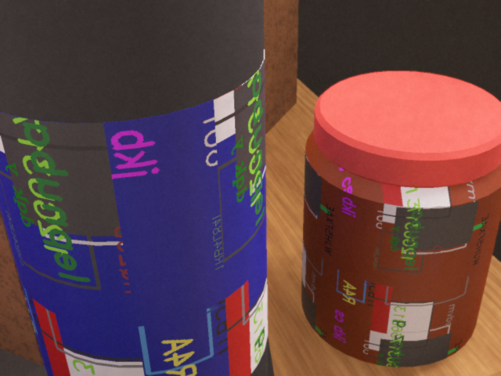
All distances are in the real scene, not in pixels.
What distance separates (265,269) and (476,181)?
0.09 meters

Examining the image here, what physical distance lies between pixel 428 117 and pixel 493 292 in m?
0.12

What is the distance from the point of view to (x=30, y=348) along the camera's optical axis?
0.29m

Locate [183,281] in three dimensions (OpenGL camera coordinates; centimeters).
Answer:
(-2.0, -2.8, -19.3)

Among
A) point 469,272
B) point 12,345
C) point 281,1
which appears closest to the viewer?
point 469,272

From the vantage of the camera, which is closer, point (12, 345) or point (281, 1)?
point (12, 345)

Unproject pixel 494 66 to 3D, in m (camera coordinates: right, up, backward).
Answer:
(0.246, 0.122, -0.658)

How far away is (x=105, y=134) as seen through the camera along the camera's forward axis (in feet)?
0.53

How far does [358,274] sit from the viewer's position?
0.27 m

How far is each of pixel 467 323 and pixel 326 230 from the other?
0.08m

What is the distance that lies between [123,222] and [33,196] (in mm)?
26

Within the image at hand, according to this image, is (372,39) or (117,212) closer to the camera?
(117,212)

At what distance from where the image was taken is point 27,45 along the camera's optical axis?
151mm

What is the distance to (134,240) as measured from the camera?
0.593ft

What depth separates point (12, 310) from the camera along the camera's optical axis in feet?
0.93

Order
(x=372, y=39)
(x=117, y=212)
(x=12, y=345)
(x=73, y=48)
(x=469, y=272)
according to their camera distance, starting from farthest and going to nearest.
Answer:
1. (x=372, y=39)
2. (x=12, y=345)
3. (x=469, y=272)
4. (x=117, y=212)
5. (x=73, y=48)

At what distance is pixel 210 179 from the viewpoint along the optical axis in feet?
0.59

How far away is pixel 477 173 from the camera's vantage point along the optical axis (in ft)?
0.79

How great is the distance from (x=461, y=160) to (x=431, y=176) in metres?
0.01

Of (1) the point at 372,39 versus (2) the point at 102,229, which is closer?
(2) the point at 102,229

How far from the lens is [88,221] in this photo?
0.18 metres

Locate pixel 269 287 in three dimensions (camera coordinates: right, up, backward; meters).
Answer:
(0.010, -0.052, -0.340)

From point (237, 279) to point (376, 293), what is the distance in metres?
0.08
